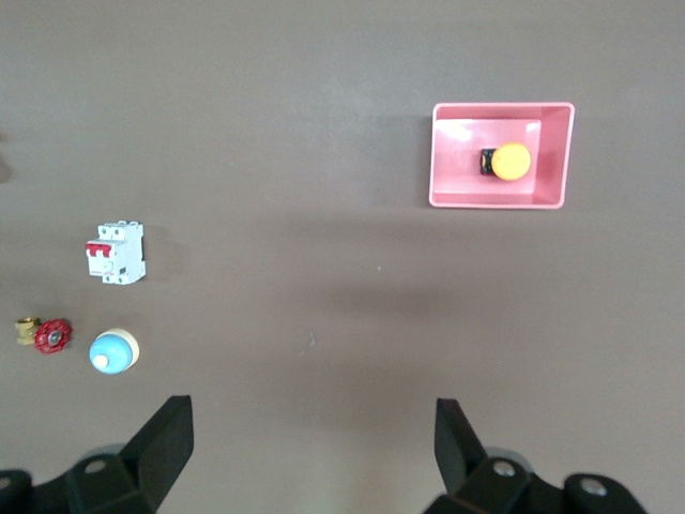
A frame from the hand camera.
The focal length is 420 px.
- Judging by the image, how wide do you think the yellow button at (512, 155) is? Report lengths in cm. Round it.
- about 4 cm
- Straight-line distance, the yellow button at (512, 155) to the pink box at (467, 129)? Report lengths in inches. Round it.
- about 4 in
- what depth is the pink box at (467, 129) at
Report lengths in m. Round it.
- about 0.50 m
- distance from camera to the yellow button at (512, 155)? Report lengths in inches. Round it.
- about 17 in
